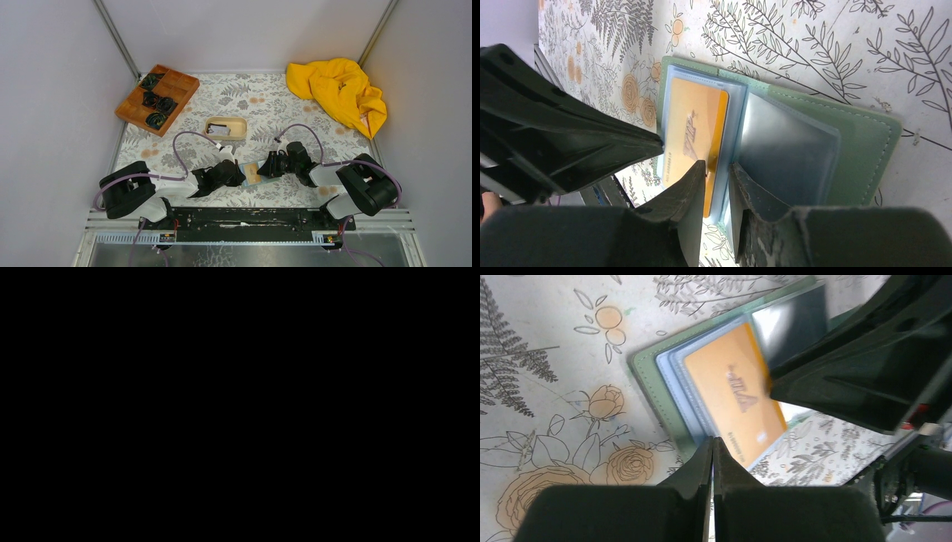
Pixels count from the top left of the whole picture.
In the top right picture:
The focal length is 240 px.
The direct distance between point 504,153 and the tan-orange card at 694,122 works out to 11.7 centimeters.
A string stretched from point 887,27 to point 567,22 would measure 43.8 centimeters.
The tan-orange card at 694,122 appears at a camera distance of 16.0 centimeters.
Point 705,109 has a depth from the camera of 15.2 centimeters.
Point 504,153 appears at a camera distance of 14.4 centimeters.
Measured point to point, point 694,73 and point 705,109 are 2.7 centimeters apart.
